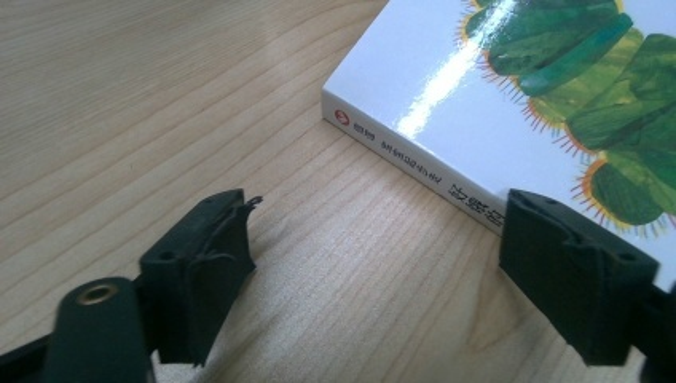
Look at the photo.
Can you tell how far the spot at <381, 216> is from the camera? Use centimeters. 11.1
Checking: how far is the spot at <227, 19> from the spot at <598, 318>? Use centimeters. 16.9
I want the one farther from the camera, the spot at <227, 19> or the spot at <546, 201>. spot at <227, 19>
Which of these is closer to the viewer: the spot at <598, 318> or the spot at <106, 74>? spot at <598, 318>
What depth would a depth sensor at the camera report for the spot at <145, 216>? Use centimeters. 10.7
So how far away from us is the spot at <369, 69> in this picture? Use centimeters. 11.7
